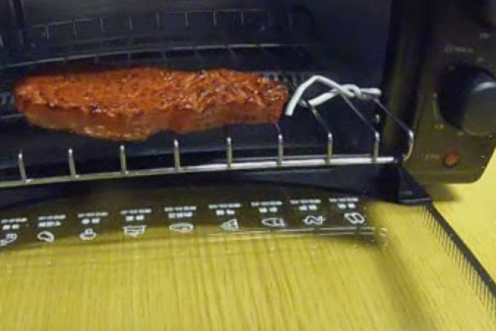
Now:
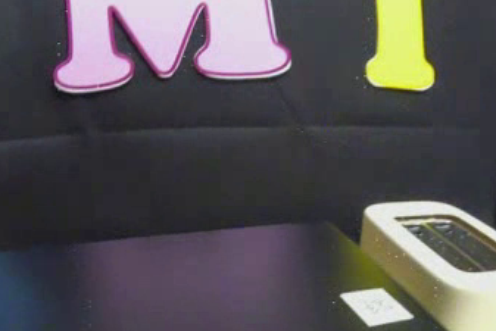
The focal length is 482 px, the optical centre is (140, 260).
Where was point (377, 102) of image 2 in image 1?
out of view
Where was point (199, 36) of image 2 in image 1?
out of view
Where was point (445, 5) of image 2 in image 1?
out of view
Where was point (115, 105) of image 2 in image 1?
out of view
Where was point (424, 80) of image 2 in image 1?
out of view
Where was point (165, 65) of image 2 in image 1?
out of view
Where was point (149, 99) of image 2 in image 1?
out of view
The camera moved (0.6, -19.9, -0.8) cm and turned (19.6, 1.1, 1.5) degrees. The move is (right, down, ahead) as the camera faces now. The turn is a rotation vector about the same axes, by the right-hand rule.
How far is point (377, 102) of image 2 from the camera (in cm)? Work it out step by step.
In image 1: out of view, so can't triangulate
Depth ≈ 74.8 cm
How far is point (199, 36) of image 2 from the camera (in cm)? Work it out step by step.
In image 1: out of view, so can't triangulate
Depth ≈ 66.1 cm
